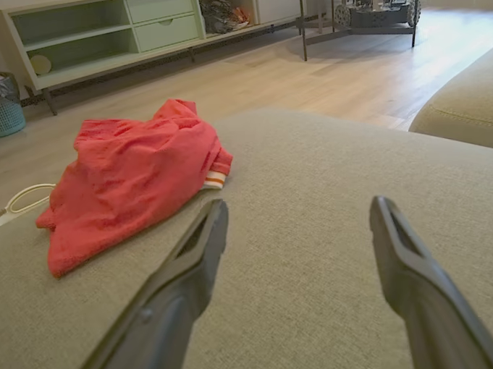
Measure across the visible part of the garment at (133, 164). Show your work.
Actual span ≈ 19.0 cm
Edges: (38, 217), (208, 124)
Apparent span = √((208 - 38)² + (217 - 124)²) = 194 px
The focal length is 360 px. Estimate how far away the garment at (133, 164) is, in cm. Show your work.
Distance from the camera = focal length × actual span / apparent span = 360 × 19.0 / 194 = 35.3 cm
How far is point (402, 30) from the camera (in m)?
2.418
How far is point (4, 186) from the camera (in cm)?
121.6
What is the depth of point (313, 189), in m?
0.342
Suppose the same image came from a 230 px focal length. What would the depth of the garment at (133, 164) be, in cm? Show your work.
Distance from the camera = focal length × actual span / apparent span = 230 × 19.0 / 194 = 22.5 cm
